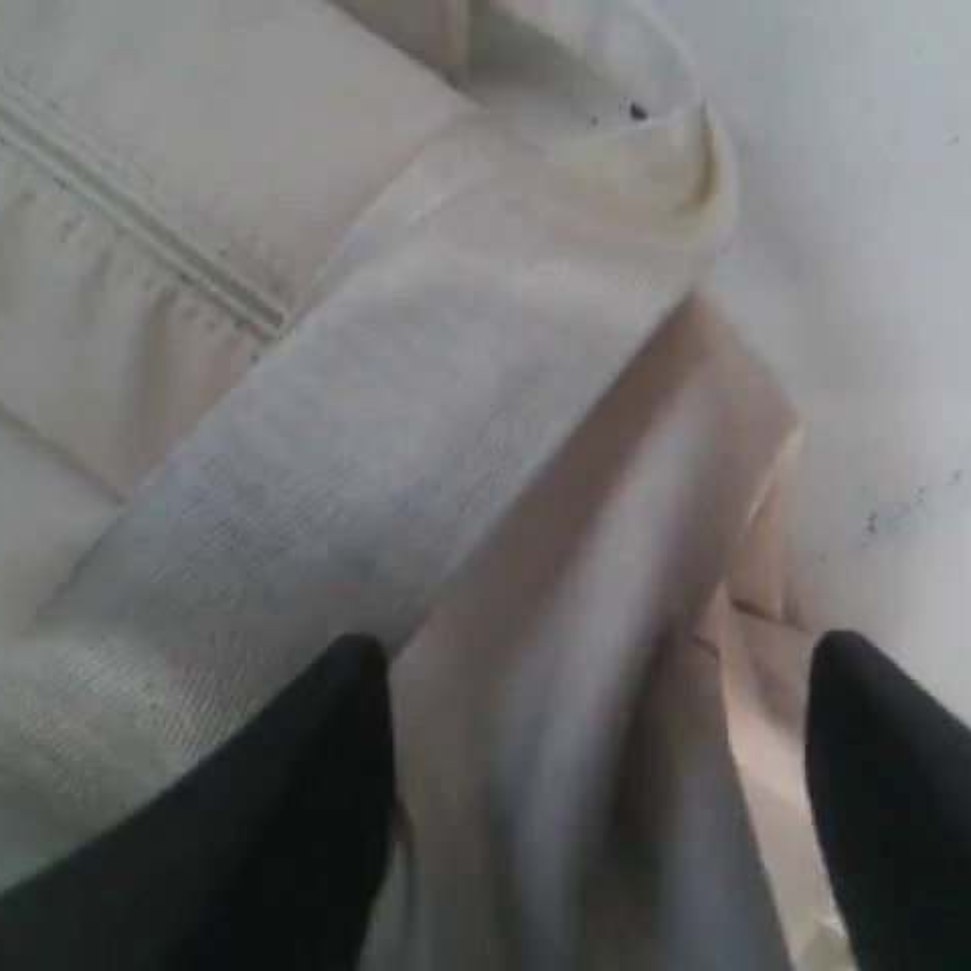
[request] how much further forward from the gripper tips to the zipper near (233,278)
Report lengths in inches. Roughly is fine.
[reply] 2 in
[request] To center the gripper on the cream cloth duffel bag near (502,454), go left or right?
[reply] left
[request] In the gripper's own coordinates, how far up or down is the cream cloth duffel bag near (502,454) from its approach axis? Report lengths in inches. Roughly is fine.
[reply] 1 in up
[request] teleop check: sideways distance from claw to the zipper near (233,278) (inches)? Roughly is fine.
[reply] 2 in left
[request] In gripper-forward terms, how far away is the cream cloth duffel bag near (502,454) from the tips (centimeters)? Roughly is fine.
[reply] 1 cm
